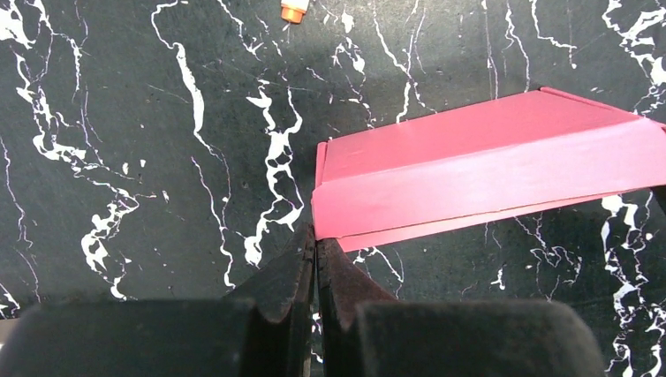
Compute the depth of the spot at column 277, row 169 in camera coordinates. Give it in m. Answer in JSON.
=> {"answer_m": 0.225}
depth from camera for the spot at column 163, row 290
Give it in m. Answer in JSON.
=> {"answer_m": 0.255}
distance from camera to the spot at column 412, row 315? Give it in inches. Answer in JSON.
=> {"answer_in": 1.3}
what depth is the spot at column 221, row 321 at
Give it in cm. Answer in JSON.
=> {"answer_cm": 3.2}
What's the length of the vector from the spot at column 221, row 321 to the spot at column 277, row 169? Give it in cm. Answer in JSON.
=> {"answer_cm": 19.5}
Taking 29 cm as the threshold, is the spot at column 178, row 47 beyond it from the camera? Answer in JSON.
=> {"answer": false}
